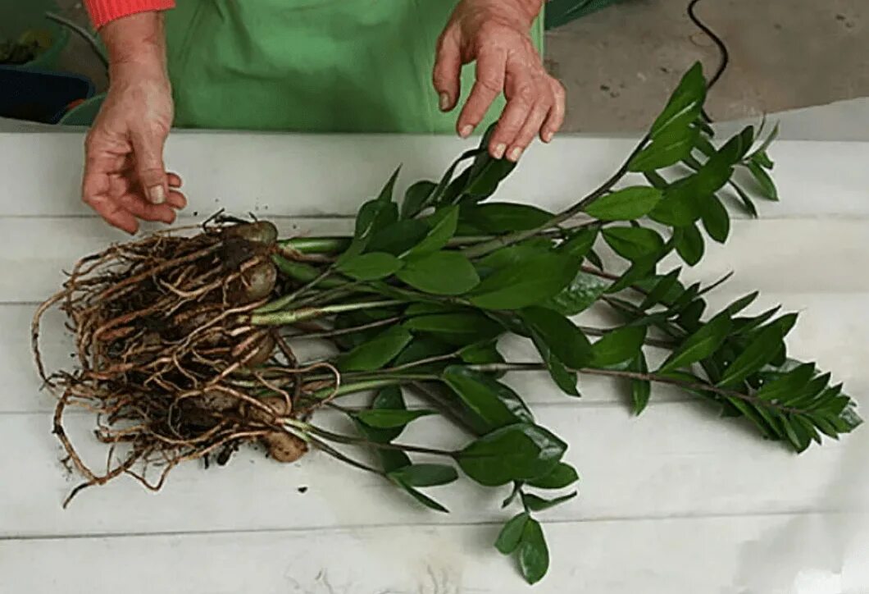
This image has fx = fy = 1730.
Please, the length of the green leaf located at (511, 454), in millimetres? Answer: 94
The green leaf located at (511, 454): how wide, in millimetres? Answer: 47
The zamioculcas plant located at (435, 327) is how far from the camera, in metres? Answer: 1.569
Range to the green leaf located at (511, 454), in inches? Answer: 58.3
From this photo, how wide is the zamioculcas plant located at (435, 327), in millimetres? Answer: 368
